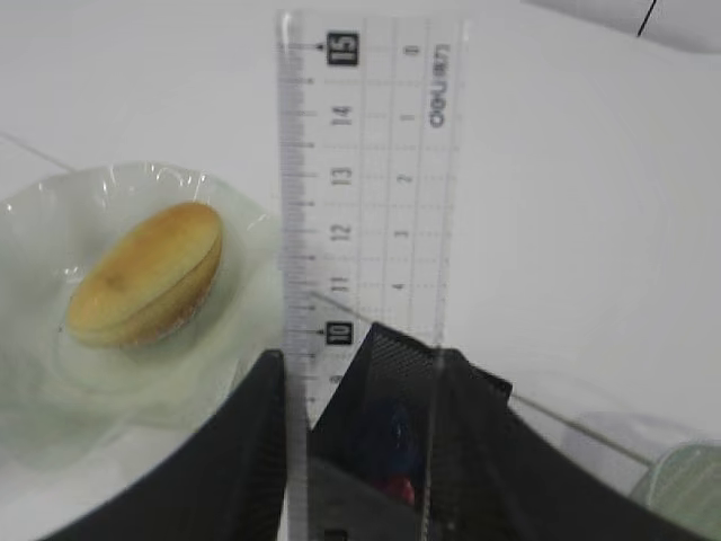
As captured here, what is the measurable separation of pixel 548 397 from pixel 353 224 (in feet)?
1.032

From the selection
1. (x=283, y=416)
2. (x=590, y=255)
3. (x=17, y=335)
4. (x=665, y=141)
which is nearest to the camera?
(x=283, y=416)

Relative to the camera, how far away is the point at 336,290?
10.6 centimetres

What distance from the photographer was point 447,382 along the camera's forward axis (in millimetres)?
99

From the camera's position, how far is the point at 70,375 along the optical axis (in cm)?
35.6

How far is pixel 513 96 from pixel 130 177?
41.1 centimetres

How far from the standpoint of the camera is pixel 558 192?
0.511 metres

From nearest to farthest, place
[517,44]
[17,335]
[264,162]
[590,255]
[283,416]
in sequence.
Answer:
[283,416]
[17,335]
[590,255]
[264,162]
[517,44]

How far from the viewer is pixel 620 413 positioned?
36.7cm

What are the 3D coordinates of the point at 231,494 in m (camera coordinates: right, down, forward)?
(-0.016, 0.030, 0.069)

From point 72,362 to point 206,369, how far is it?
87 millimetres

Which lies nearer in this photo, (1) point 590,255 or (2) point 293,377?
(2) point 293,377

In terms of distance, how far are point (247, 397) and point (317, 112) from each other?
1.99 inches

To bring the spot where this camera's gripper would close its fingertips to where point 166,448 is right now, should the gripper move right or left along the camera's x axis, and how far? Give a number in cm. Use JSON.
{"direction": "left", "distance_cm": 11.6}

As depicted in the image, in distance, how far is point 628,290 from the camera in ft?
1.435

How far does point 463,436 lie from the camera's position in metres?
0.086

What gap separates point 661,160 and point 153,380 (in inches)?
19.71

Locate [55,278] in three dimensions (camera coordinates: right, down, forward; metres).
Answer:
(-0.215, 0.021, 0.390)

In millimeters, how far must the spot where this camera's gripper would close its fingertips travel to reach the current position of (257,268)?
263

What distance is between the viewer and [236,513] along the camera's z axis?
0.067m

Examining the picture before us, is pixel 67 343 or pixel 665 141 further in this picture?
pixel 665 141

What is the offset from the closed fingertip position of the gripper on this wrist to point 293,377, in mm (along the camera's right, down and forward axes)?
(-12, 0, -12)

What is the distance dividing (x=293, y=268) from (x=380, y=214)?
1.9 cm

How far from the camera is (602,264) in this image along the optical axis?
454mm

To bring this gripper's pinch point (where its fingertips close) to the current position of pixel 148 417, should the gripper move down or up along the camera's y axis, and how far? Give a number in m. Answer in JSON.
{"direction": "down", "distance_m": 0.078}

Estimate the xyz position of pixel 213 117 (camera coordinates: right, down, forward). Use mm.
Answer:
(-149, -131, 554)

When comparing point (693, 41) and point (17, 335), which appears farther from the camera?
point (693, 41)
